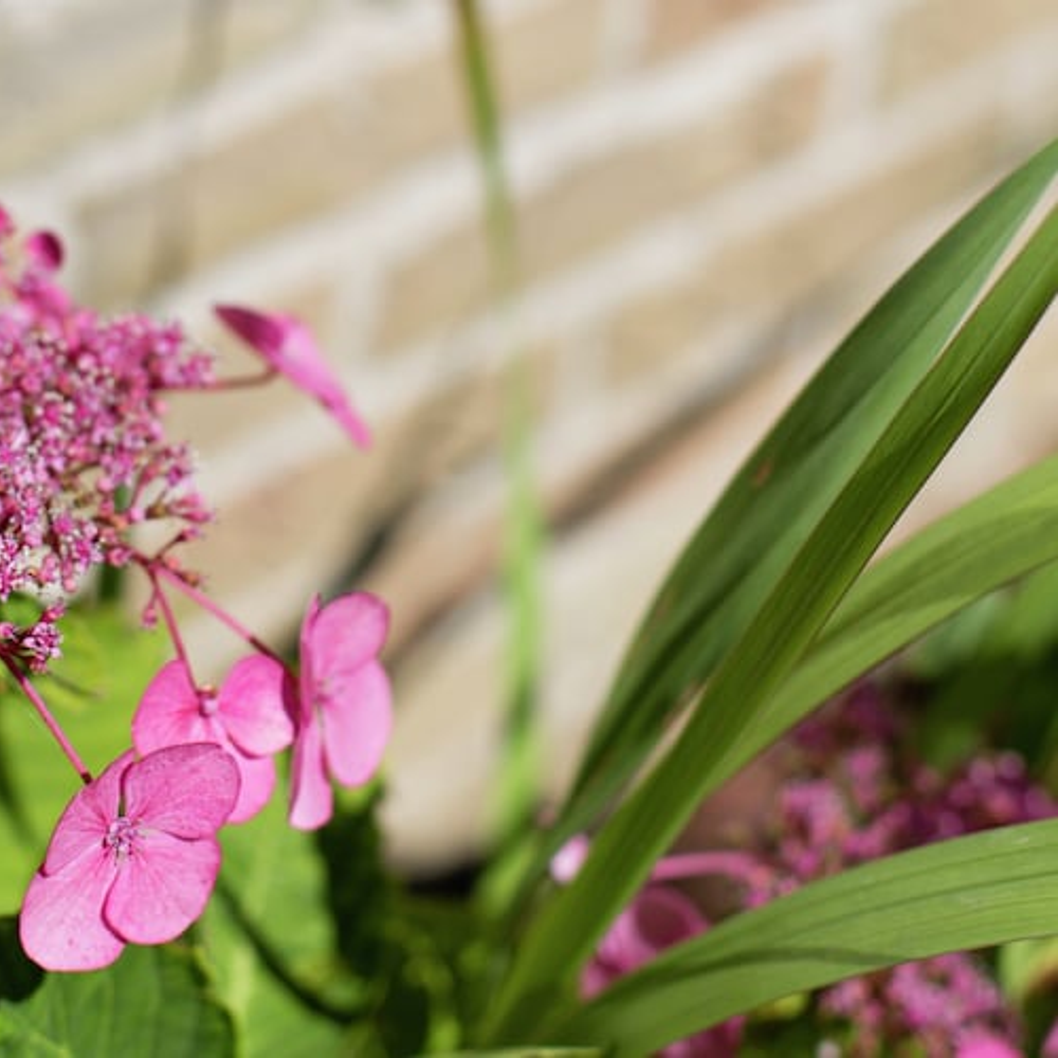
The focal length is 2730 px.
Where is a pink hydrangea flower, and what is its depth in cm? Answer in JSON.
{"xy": [339, 703], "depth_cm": 37.1}
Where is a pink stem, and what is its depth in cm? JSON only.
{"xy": [32, 697], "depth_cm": 33.9}
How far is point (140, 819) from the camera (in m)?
0.33
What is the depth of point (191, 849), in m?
0.34
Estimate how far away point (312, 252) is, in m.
0.67
